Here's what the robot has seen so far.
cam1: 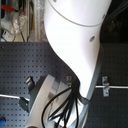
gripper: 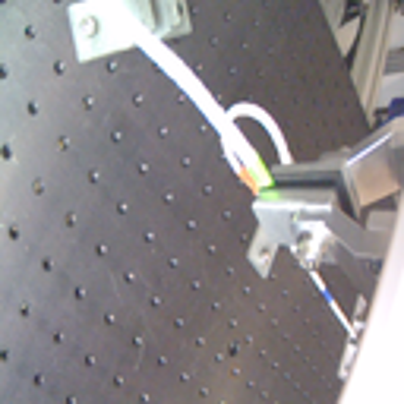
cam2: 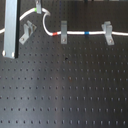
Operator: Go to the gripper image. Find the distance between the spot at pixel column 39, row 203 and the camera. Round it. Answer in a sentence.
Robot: Along the camera's viewing axis, the spot at pixel column 39, row 203 is 18 centimeters out.
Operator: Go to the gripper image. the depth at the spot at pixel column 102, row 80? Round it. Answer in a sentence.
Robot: The depth of the spot at pixel column 102, row 80 is 20 centimeters.
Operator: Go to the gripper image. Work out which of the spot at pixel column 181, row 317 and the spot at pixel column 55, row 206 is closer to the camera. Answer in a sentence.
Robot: The nearer to the camera, of the spot at pixel column 181, row 317 and the spot at pixel column 55, row 206, is the spot at pixel column 55, row 206.
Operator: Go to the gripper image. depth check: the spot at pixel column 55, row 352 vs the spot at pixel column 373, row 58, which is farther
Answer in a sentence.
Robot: Out of the spot at pixel column 55, row 352 and the spot at pixel column 373, row 58, the one further from the camera is the spot at pixel column 373, row 58.
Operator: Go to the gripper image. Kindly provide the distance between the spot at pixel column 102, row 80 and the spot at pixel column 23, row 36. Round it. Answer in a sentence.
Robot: Measured point to point, the spot at pixel column 102, row 80 and the spot at pixel column 23, row 36 are 5 centimeters apart.
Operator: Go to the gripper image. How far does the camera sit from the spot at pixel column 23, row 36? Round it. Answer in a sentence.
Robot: Relative to the camera, the spot at pixel column 23, row 36 sits at a depth of 17 centimeters.
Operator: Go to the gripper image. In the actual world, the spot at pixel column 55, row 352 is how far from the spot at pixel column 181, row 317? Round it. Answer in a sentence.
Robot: The real-world distance between the spot at pixel column 55, row 352 and the spot at pixel column 181, row 317 is approximately 10 centimeters.
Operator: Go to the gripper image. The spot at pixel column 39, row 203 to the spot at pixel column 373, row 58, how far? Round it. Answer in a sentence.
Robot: distance from the spot at pixel column 39, row 203 to the spot at pixel column 373, row 58 is roughly 52 centimeters
